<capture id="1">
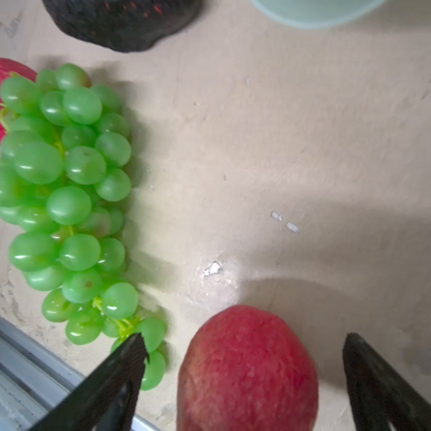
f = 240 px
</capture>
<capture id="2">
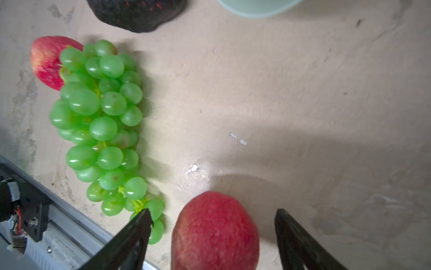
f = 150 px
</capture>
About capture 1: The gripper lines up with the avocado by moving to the left.
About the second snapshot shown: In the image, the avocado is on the left.
